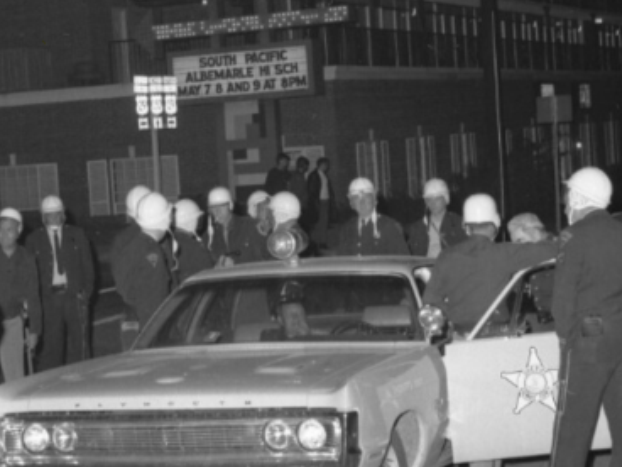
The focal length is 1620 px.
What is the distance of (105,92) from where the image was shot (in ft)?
126

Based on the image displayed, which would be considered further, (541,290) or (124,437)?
(541,290)

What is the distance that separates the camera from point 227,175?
37628 millimetres

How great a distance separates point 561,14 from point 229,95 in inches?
1125

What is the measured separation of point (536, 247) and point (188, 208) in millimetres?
4824

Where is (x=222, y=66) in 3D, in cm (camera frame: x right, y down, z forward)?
(-189, -355, 3448)

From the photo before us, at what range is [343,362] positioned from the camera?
839cm

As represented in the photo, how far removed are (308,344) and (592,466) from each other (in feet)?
7.89

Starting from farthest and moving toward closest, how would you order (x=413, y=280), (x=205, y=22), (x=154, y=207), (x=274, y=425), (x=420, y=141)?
1. (x=420, y=141)
2. (x=205, y=22)
3. (x=154, y=207)
4. (x=413, y=280)
5. (x=274, y=425)

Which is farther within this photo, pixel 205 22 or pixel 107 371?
pixel 205 22

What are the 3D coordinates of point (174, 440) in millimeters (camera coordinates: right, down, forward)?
(-657, 1001, 7835)

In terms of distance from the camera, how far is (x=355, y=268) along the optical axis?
9.52 m

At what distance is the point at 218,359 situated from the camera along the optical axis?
8.82m

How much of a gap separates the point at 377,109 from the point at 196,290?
32.4 m

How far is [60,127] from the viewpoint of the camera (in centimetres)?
3903

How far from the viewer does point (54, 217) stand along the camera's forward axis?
13.6 m

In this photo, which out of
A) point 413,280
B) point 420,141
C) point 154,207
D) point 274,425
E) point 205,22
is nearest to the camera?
point 274,425

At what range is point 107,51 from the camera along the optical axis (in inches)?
1547

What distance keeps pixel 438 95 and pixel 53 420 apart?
39.7 metres

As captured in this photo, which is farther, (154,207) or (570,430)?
(154,207)

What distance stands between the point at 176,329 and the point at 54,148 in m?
30.0

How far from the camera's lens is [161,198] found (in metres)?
12.5

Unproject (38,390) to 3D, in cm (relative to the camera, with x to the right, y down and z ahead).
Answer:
(-140, 81, 829)
